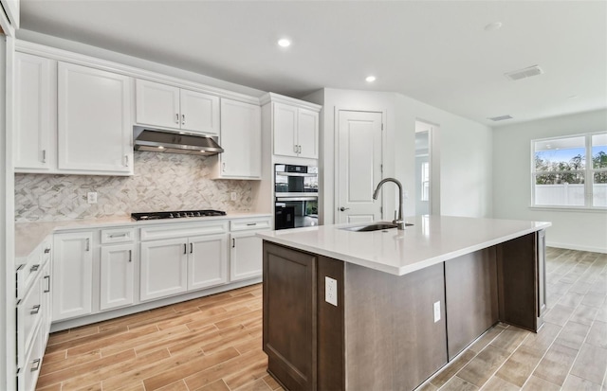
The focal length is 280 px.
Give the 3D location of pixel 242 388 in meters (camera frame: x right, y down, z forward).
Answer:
(-0.37, 1.16, 1.71)

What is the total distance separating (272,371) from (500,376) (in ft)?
4.75

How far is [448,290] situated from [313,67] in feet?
9.19

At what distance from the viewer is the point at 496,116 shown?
227 inches

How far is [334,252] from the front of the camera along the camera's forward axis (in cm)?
133

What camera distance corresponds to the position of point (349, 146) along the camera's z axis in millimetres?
4219

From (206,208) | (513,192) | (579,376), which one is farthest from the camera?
(513,192)

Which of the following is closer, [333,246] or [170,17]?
[333,246]

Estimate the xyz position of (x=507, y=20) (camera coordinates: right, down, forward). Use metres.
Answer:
(1.79, -1.54, 2.49)

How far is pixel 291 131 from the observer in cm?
384

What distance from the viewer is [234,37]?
2754 mm

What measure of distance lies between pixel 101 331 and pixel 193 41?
2.79m

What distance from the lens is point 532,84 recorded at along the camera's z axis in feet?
13.3

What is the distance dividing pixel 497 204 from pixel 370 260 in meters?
7.03

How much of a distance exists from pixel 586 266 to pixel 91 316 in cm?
654

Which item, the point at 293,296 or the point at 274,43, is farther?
the point at 274,43

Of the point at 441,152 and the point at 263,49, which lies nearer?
the point at 263,49

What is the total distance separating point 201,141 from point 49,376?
2313mm

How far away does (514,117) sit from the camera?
586cm

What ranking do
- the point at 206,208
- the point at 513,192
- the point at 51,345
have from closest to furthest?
1. the point at 51,345
2. the point at 206,208
3. the point at 513,192

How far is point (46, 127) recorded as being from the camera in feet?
8.05

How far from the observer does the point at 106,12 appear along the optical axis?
2346 millimetres

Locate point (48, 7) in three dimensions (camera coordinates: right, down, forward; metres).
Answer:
(-2.03, -1.50, 2.27)
